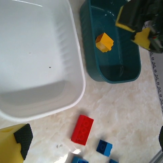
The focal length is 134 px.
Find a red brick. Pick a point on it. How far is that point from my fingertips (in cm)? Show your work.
Where the fingertips would meet: at (95, 131), depth ≈ 9.4 cm
Red brick: at (82, 129), depth ≈ 31.4 cm
Forward = object depth - fingertip depth = 31.4 - 9.4 = 22.0 cm
Right of the fingertips ≈ -2.9 cm
Down from the fingertips ≈ 7.6 cm
Straight-line distance = sqrt(forward^2 + right^2 + down^2) = sqrt(22.0^2 + (-2.9)^2 + 7.6^2) = 23.5 cm
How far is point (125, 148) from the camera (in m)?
0.42
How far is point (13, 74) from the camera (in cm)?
25.6
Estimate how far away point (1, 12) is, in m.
0.25
